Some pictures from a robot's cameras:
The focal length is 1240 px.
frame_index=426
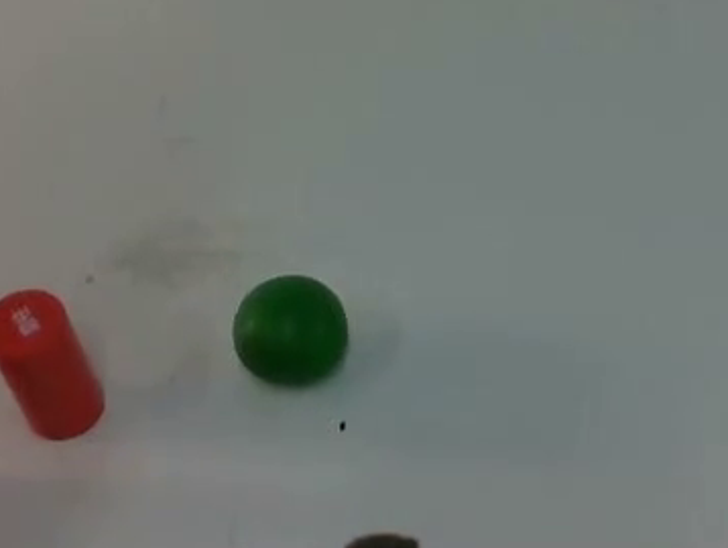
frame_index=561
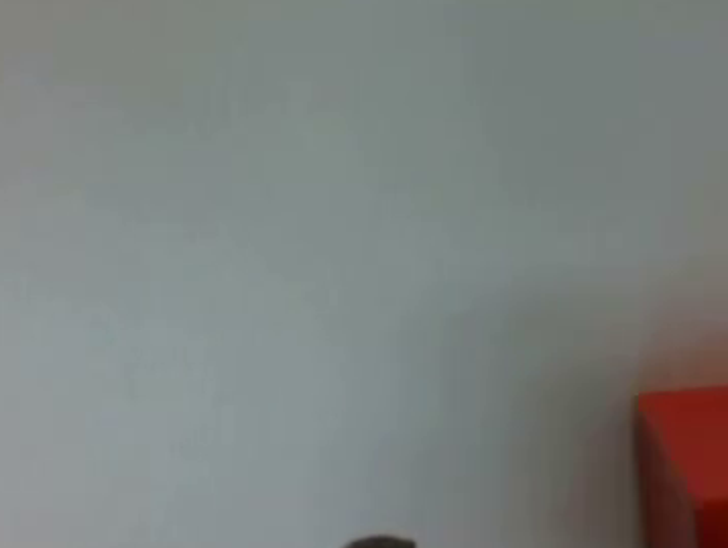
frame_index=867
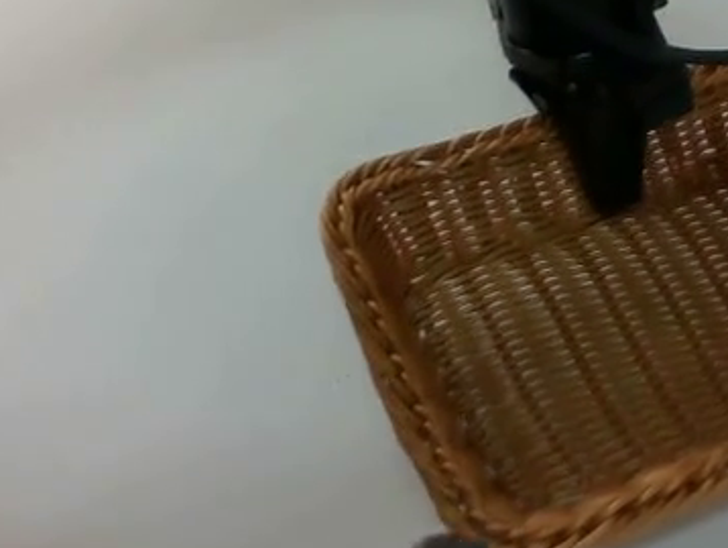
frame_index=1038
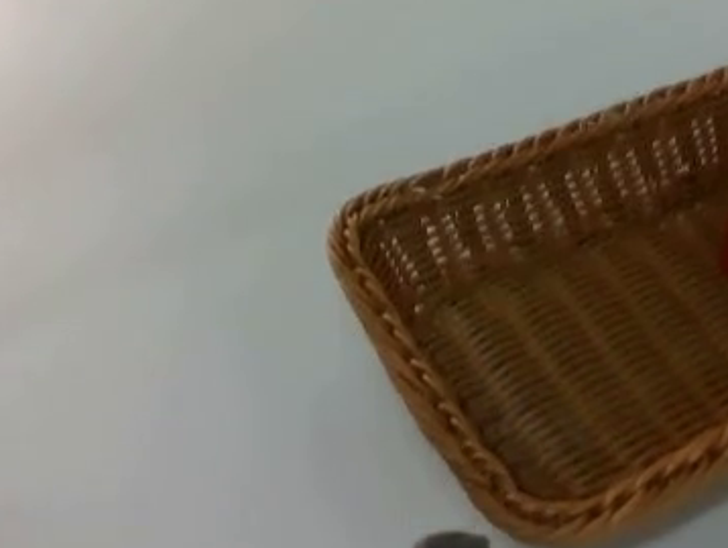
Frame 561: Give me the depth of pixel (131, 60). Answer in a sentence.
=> Pixel (131, 60) is at a depth of 16.0 centimeters.
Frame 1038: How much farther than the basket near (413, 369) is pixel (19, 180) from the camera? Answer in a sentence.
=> Measured from the camera, pixel (19, 180) sits behind the basket near (413, 369) by 18.2 centimeters.
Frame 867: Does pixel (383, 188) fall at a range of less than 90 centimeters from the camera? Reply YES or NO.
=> YES
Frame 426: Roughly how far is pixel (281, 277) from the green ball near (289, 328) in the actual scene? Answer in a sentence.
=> The Euclidean distance from pixel (281, 277) to the green ball near (289, 328) measures 2.4 centimeters.
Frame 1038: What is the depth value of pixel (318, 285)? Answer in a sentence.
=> Pixel (318, 285) lies at roughly 61.1 centimeters from the camera.
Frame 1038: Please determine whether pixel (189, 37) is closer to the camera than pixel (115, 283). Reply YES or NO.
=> NO
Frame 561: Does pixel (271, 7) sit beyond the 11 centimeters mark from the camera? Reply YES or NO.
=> YES
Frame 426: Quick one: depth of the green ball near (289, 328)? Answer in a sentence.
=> The green ball near (289, 328) has a depth from the camera of 47.0 centimeters.
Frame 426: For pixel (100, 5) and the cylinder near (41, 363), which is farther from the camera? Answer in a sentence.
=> Comparing pixel (100, 5) with the cylinder near (41, 363), the object at greater depth is pixel (100, 5).
